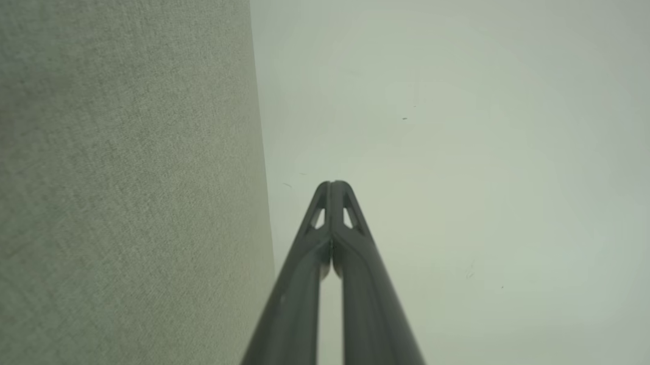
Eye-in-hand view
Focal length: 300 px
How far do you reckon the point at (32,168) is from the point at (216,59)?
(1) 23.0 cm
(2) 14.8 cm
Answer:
2
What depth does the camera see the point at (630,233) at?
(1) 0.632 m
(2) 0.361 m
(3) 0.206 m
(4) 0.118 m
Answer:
1
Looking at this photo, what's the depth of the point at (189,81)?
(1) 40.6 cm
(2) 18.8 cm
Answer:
2
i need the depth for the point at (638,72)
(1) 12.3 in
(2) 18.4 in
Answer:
2
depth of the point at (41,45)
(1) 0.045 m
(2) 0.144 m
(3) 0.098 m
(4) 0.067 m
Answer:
3
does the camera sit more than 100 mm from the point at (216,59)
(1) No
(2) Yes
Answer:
2
